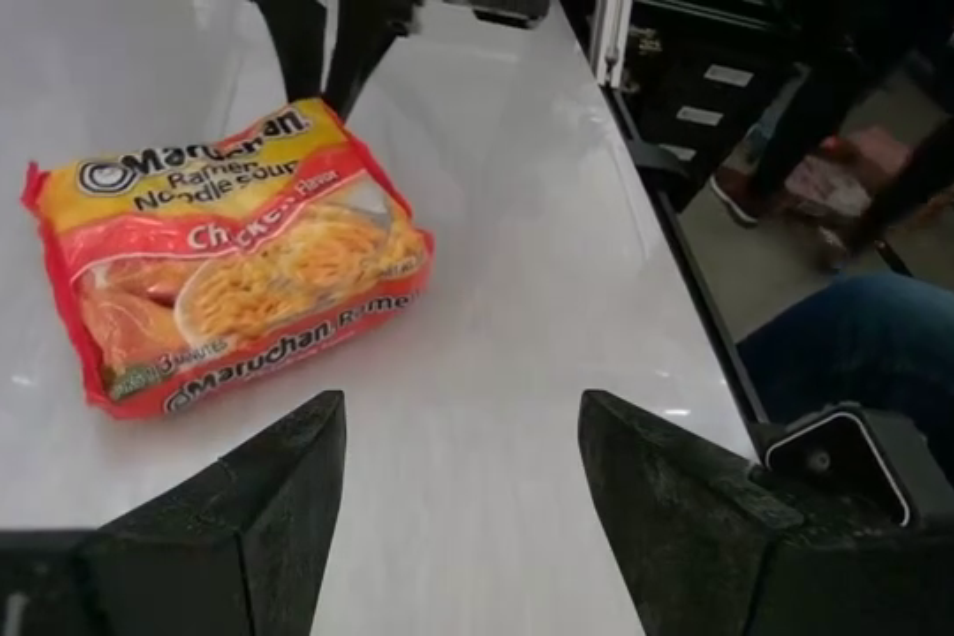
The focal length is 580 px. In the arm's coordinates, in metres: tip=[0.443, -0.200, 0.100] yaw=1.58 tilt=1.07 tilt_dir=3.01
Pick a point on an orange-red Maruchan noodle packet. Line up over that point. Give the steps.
Orange-red Maruchan noodle packet: pixel (237, 249)
Going straight down, the gripper lands at: (374, 572)
Error right in the picture ≈ -0.059 m
Error up in the picture ≈ 0.091 m
Picture right, in the arm's axes = (cos(yaw), sin(yaw)) = (cos(1.58), sin(1.58)) = (-0.009, 1.000)
Picture up, in the arm's axes = (-sin(yaw), cos(yaw)) = (-1.000, -0.009)
Move = error right × picture right + error up × picture up = -0.059 × (-0.009, 1.000) + 0.091 × (-1.000, -0.009) = (-0.090, -0.060) m
New position = tip + move = (0.443, -0.200) + (-0.090, -0.060) = (0.353, -0.260) m
Length of the move = √((-0.090)² + (-0.060)²) = 0.108 m
Lined up before the move (within 0.02 m)? 0.108 ≥ 0.02, so no
